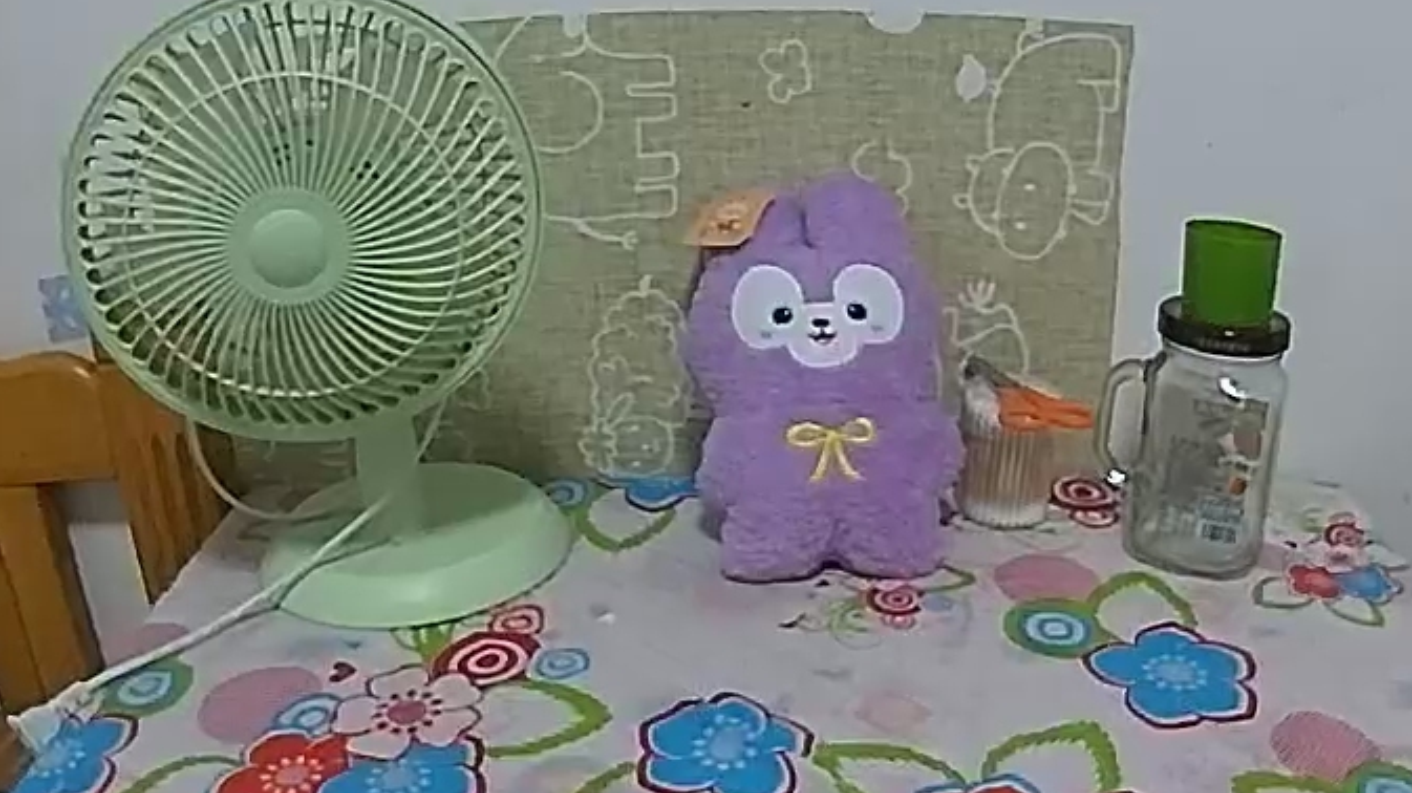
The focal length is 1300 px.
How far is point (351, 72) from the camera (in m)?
0.498
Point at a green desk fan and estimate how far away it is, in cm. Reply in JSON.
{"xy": [301, 181], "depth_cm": 50.7}
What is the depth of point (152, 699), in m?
0.594
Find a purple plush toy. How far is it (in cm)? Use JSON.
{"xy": [815, 324], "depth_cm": 66.5}
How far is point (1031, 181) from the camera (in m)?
0.715
